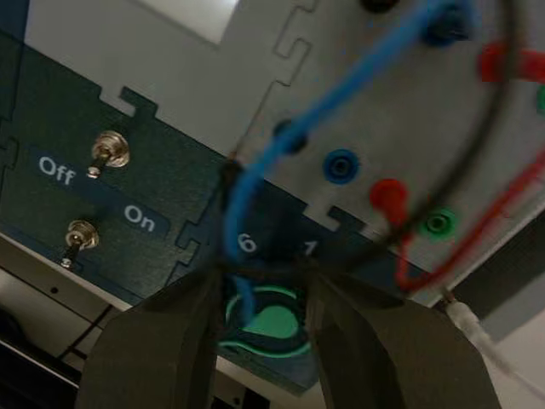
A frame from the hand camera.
Query: Give me the depth of the point at (125, 90). (Unit: cm) Leave out the unit.
Result: 14.5
Query: the depth at the green socket seen at (438, 223) (cm)? Leave out the unit.
Result: 15.2
Query: Work out how far the empty blue socket seen at (341, 165) is from the camera's viewpoint. (Unit: cm) Leave out the unit.
Result: 14.7
Query: Let me know the depth of the point at (352, 167). (Unit: cm) Leave out the unit.
Result: 14.5
